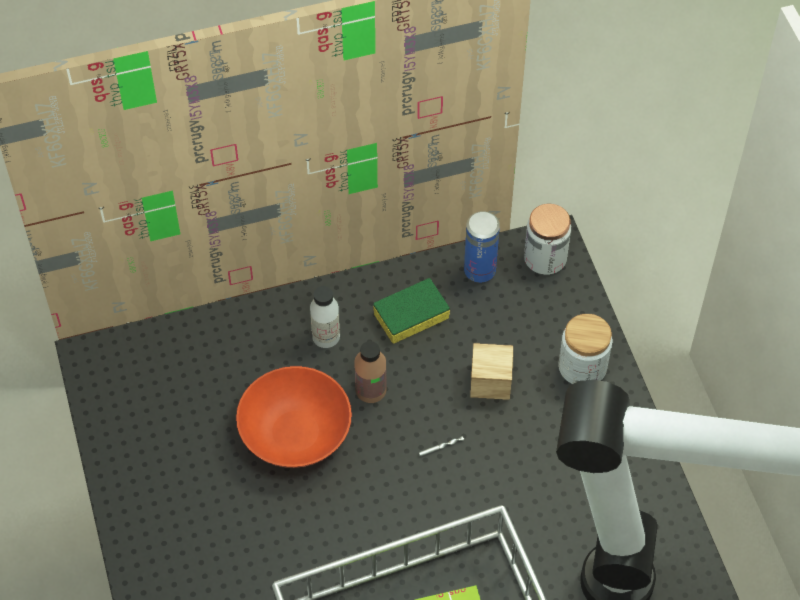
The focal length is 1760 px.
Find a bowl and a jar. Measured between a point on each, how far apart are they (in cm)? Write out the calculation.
Bowl: pixel (293, 416), depth ≈ 276.1 cm
Jar: pixel (547, 239), depth ≈ 282.8 cm
Offset across the image ≈ 49.1 cm
Depth offset = 282.8 − 276.1 = 6.7 cm
Straight-line distance = √(offset across the image² + depth offset²) = √(49.1² + 6.7²) = 49.6 cm
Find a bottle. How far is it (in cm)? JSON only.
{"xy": [324, 318], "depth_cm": 276.2}
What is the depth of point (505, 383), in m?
2.741
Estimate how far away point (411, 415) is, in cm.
276.7
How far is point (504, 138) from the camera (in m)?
3.247
